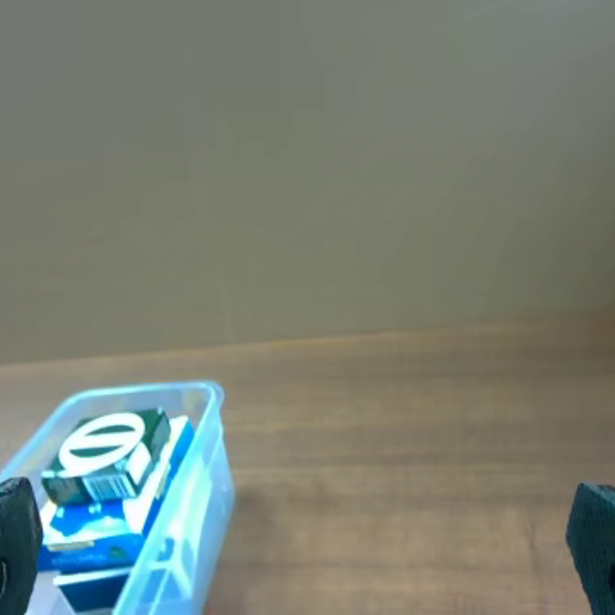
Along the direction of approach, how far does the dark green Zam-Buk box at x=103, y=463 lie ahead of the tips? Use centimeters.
~20.1 centimeters
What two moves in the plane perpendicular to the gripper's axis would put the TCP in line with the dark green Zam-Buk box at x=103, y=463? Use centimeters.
left by 13.7 centimeters / down by 16.3 centimeters
